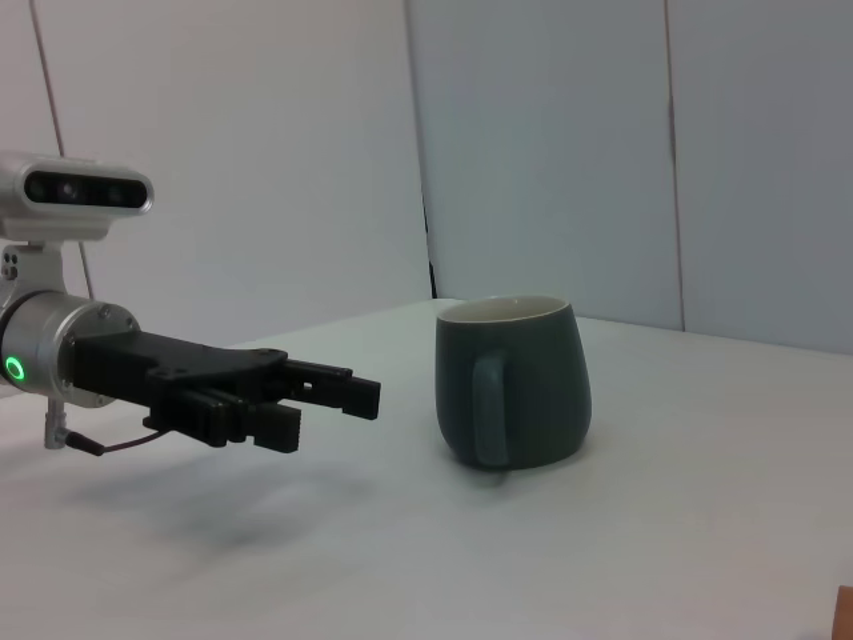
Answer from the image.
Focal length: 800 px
width across the cup (inches) ... 3.7
